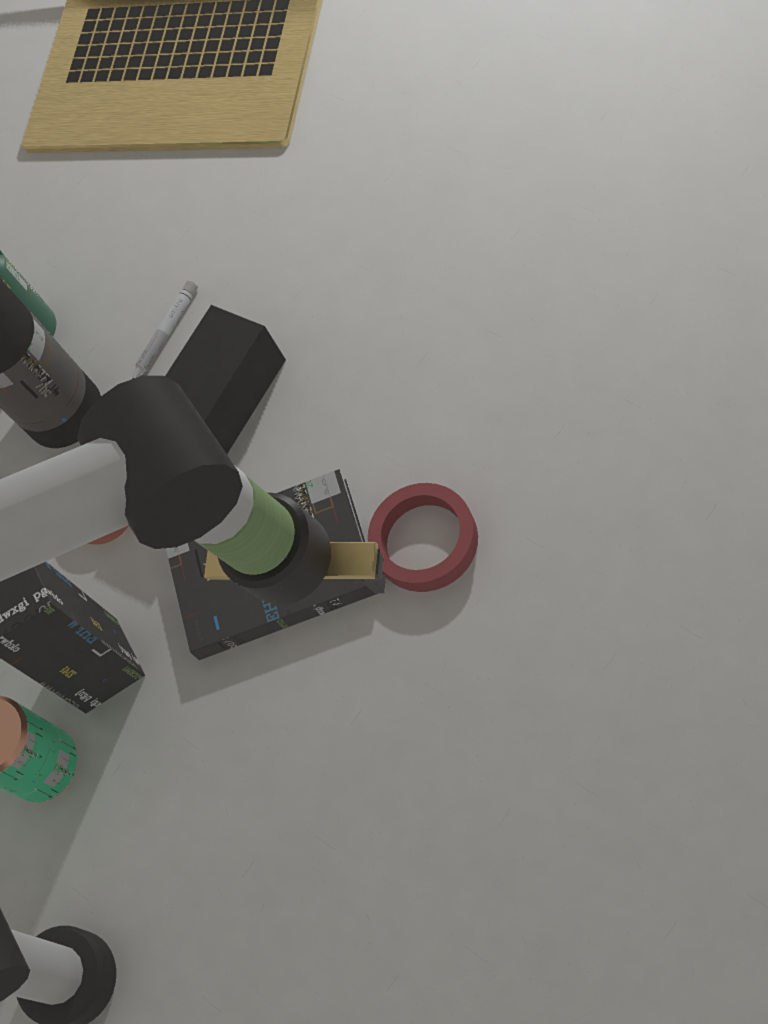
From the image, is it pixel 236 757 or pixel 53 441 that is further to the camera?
pixel 53 441

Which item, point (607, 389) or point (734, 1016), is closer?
point (734, 1016)

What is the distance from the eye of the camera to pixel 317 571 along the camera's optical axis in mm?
924

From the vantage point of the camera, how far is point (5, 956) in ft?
3.649

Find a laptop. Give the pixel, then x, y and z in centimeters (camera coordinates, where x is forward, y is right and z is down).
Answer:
[173, 75], at (169.3, -24.5, -50.7)

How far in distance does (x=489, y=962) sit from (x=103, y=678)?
0.440 meters

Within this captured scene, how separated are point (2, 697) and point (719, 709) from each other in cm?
63.3

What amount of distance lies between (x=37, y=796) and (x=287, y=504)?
578 mm

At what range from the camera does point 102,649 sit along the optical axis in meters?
1.323

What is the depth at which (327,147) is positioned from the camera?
1608 mm

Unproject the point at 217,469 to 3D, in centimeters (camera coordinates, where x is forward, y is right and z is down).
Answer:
(76.3, -8.7, -2.2)

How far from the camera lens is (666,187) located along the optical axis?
4.841ft

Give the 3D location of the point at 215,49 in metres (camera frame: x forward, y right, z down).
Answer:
(1.693, -0.196, -0.538)

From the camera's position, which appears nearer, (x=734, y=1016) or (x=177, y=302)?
(x=734, y=1016)

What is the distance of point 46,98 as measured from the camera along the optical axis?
68.17 inches

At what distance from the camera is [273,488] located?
1.449 m

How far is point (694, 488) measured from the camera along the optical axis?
4.383ft

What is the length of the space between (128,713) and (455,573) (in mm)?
341
